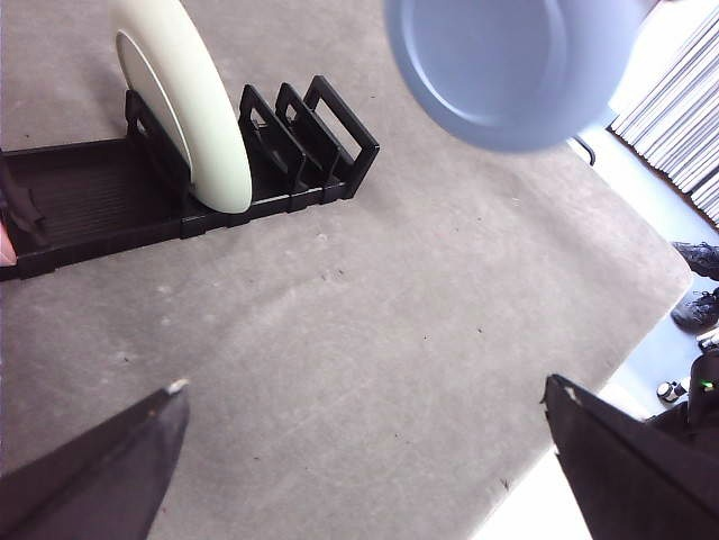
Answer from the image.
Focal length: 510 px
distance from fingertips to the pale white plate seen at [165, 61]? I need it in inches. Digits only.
11.8
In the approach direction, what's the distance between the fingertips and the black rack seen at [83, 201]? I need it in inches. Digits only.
12.7
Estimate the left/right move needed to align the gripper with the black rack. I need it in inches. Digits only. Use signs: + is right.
-9.5
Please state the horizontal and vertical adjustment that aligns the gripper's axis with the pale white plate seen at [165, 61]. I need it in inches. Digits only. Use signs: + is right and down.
-5.2, -3.2
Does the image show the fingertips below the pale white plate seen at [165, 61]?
yes
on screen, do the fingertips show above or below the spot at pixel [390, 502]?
above
